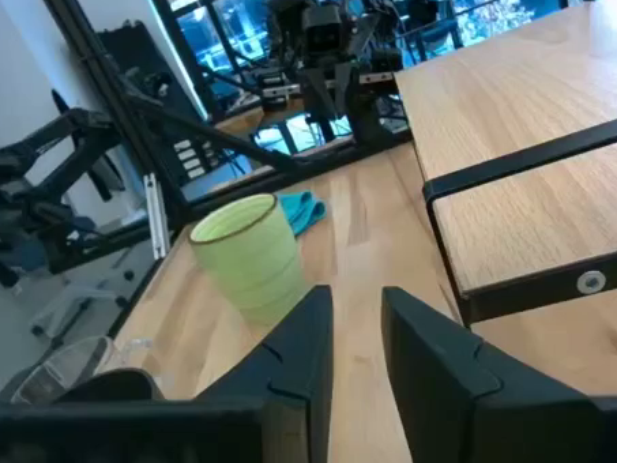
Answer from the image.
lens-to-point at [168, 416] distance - 3.5 centimetres
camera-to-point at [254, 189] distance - 77.7 centimetres
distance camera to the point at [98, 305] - 293.5 centimetres
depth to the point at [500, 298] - 12.4 centimetres
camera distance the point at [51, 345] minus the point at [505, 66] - 232.4 centimetres
